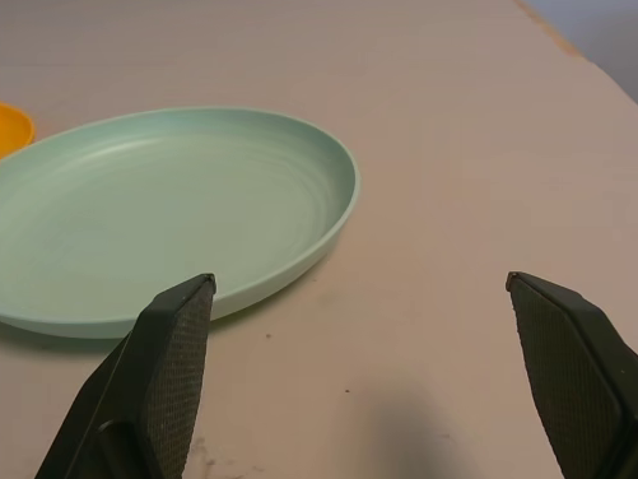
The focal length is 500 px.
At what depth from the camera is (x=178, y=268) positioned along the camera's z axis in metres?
0.212

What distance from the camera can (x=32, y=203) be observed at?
253 mm

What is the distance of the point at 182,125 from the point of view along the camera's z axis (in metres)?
0.307

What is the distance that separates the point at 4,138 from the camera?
1.052 feet

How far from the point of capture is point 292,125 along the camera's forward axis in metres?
0.284
